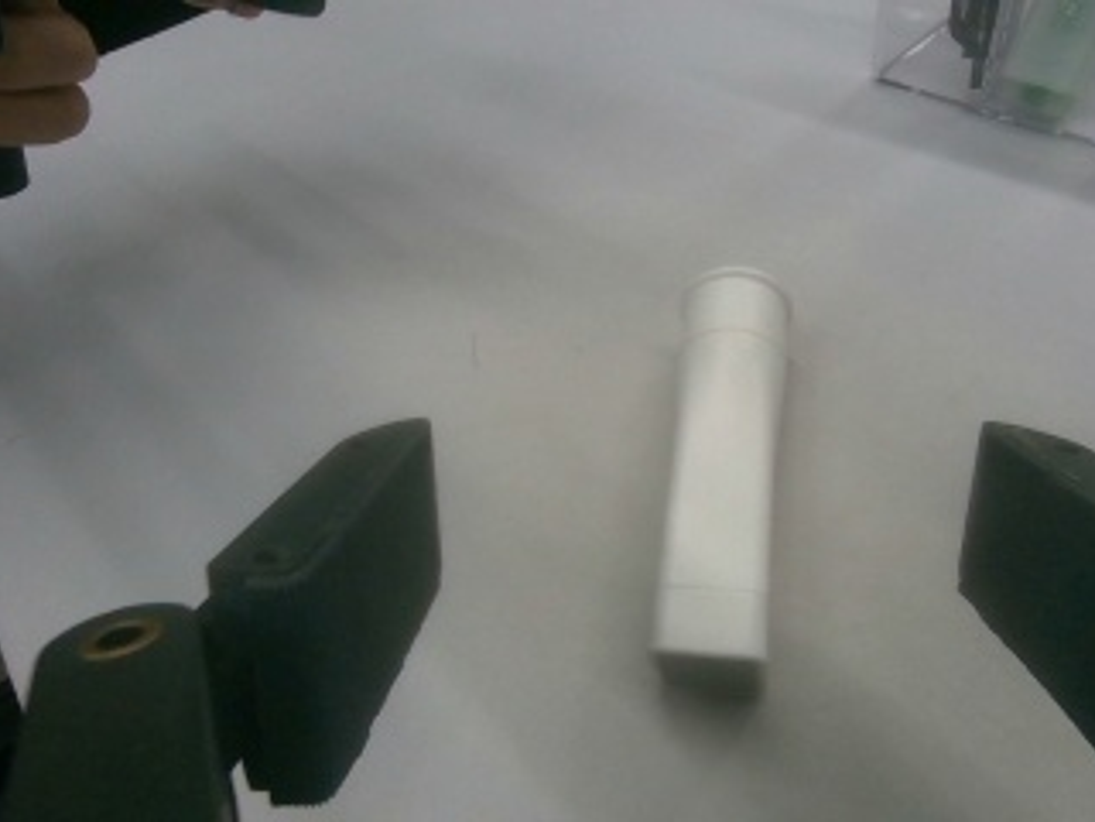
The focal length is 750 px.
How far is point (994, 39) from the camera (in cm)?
21.9
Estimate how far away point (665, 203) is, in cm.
23.1
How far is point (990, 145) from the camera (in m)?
0.23
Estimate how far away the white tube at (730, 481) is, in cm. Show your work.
Actual size: about 1.9 cm
Opposite edges: (670, 475), (773, 486)
Size in pixels = sqrt((773 - 670)^2 + (486 - 475)^2) = 104 px
Distance = focal length * actual size / size in pixels = 750 * 1.9 / 104 = 13.7 cm
